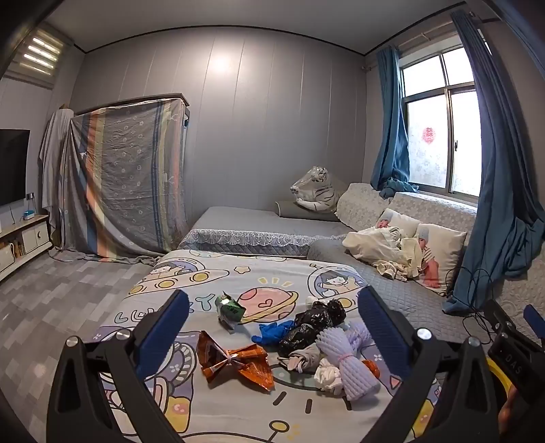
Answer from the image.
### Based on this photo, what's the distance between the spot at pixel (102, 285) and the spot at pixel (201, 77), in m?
2.47 metres

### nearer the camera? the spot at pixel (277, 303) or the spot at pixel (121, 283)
The spot at pixel (277, 303)

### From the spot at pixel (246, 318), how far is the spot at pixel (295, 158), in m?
2.26 metres

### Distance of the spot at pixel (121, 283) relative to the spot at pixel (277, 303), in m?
1.58 metres

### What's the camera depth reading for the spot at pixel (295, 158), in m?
2.41 metres

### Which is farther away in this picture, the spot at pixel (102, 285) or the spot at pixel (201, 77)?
The spot at pixel (201, 77)

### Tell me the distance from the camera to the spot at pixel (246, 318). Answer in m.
0.45 metres

